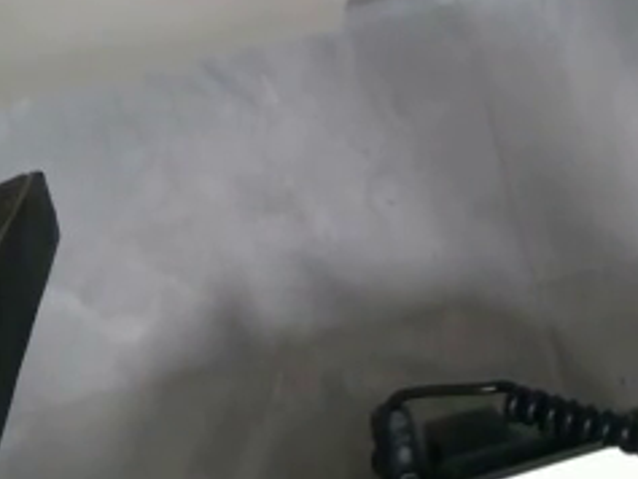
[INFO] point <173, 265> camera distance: 28.0in
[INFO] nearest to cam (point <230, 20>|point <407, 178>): Point <230, 20>
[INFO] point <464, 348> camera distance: 28.8in
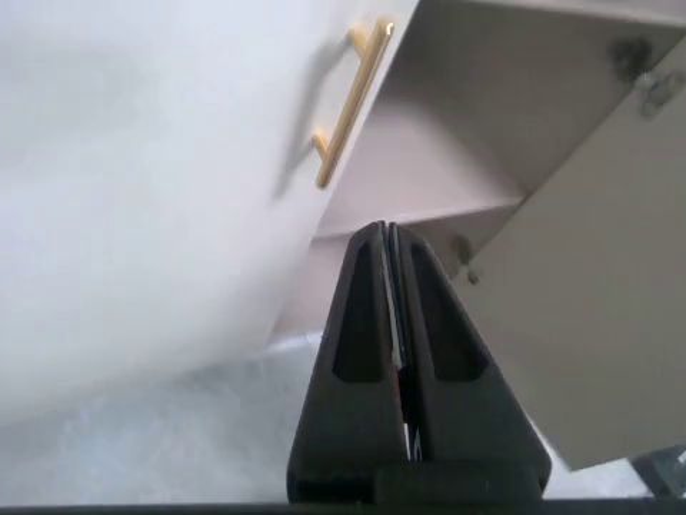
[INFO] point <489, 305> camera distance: 32.5in
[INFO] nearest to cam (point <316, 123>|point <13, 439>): Point <316, 123>
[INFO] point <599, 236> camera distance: 24.4in
